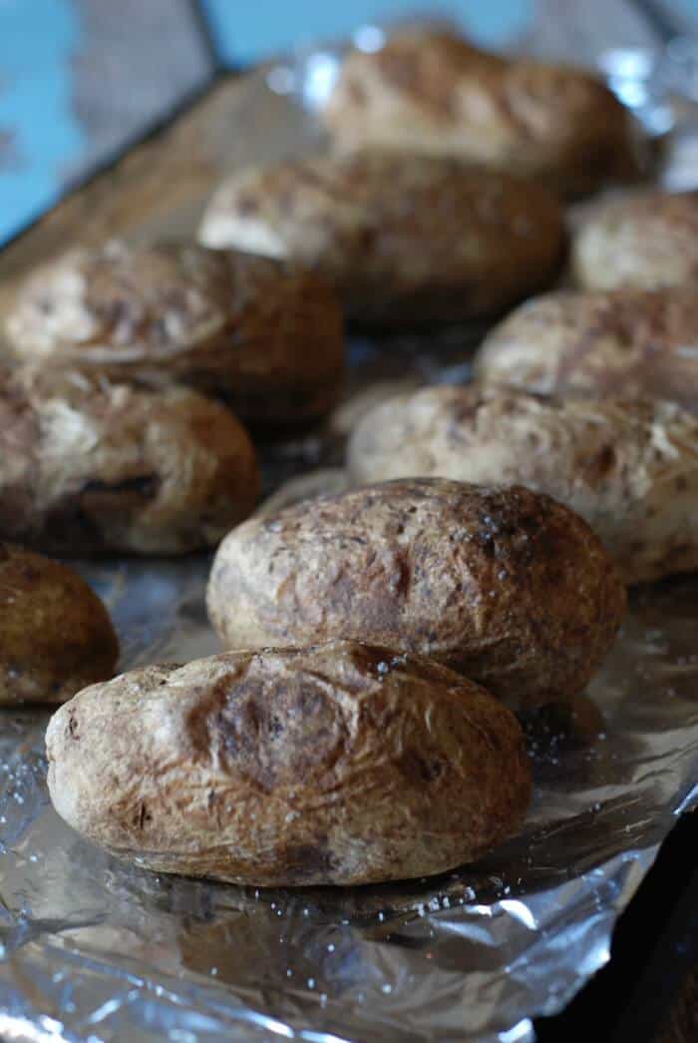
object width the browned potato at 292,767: 5.4 cm
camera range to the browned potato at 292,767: 45.5 cm
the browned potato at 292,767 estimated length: 11.0 cm
